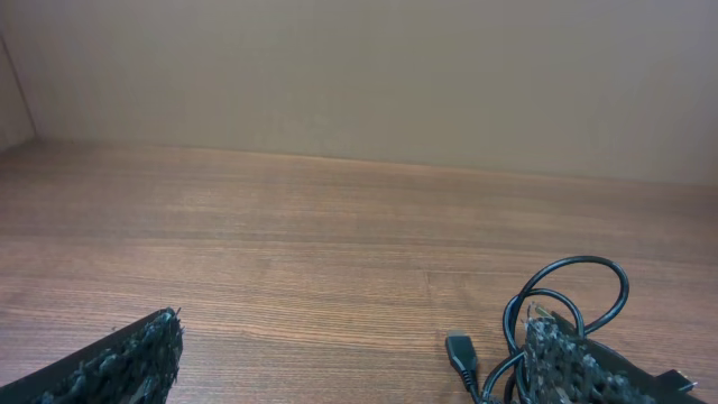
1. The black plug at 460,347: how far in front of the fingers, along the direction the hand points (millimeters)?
That'd be 137 mm.
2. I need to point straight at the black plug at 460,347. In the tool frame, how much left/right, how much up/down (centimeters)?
Shift 8.0 cm right and 15.7 cm down.
